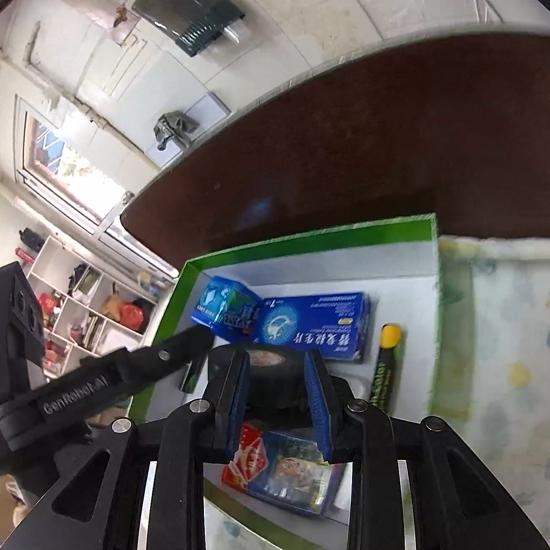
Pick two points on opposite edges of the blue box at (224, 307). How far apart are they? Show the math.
Real span ≈ 6.2 cm
Opposite edges: (201, 295), (255, 323)
Apparent span = √((255 - 201)² + (323 - 295)²) = 61 px
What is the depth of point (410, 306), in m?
0.181
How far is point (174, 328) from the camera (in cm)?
28.5
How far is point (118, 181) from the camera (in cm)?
97.7
